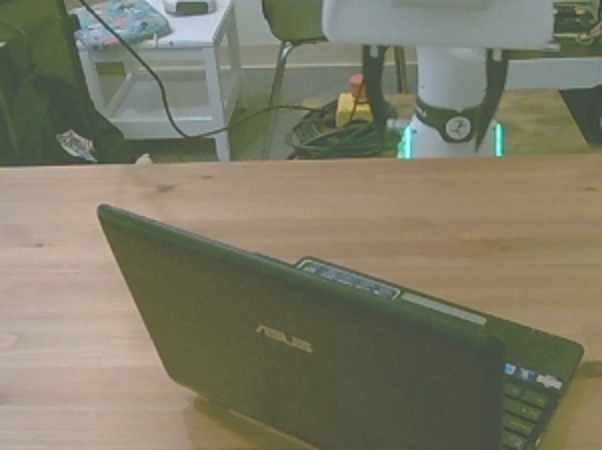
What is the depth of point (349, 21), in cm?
67.6
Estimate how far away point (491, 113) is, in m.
0.704
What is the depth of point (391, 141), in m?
0.727
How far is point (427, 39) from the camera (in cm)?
67.5
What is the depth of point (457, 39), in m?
0.672
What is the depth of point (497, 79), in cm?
69.0
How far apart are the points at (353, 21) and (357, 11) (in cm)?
0.9
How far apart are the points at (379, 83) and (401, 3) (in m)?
0.075
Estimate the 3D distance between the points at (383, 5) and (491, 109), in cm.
13.5
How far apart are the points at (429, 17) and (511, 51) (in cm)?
7.8
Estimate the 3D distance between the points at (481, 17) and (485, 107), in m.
0.082
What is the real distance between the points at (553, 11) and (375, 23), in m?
0.150
